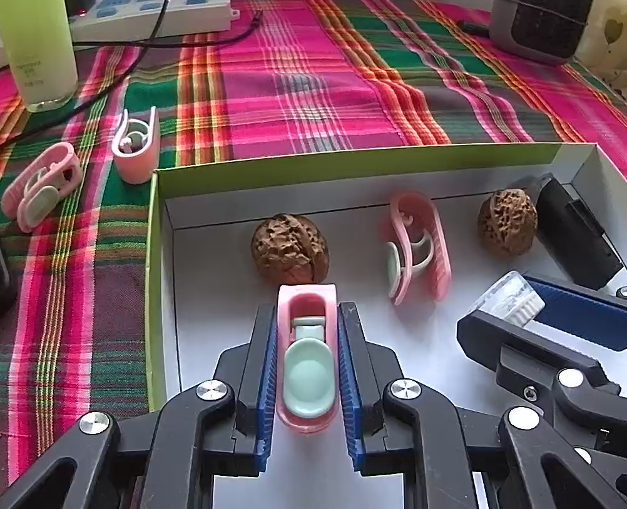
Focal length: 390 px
Prompt: Say which is more distant from the camera: the spot at column 308, row 429 or the spot at column 300, row 62.
Response: spot at column 300, row 62

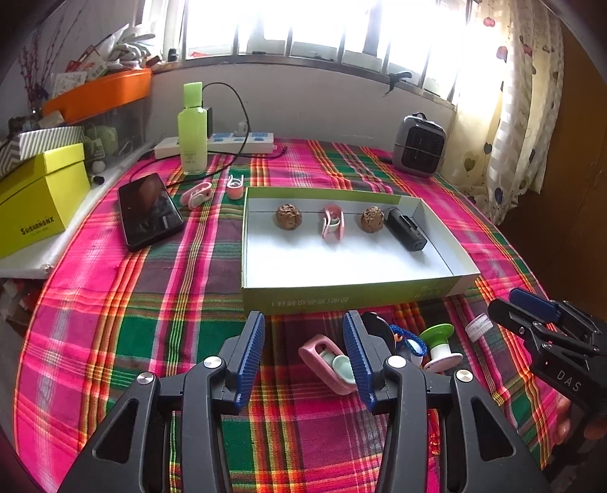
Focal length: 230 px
Prompt: Say which is more distant from the camera: the spot at column 431, row 422 or the spot at column 131, row 232.
Response: spot at column 131, row 232

